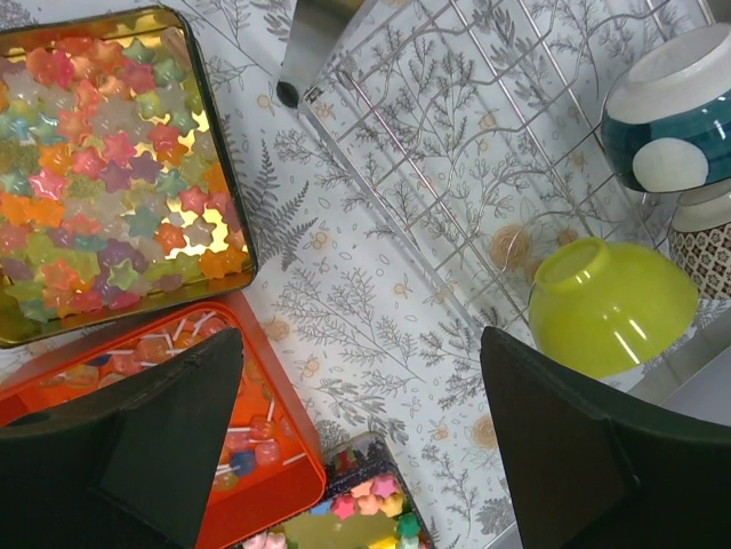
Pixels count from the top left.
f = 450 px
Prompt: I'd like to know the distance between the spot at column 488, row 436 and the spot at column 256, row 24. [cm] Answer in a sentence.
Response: In the real scene, the spot at column 488, row 436 and the spot at column 256, row 24 are separated by 40.2 cm, point to point.

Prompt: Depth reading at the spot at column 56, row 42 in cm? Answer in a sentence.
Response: The z-distance from the camera to the spot at column 56, row 42 is 26.8 cm.

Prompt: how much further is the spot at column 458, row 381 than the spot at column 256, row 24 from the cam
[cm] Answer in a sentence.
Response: The camera's distance to the spot at column 458, row 381 is greater than its distance to the spot at column 256, row 24 by 11.2 cm.

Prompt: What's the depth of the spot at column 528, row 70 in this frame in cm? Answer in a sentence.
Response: The distance from the camera to the spot at column 528, row 70 is 34.7 cm.

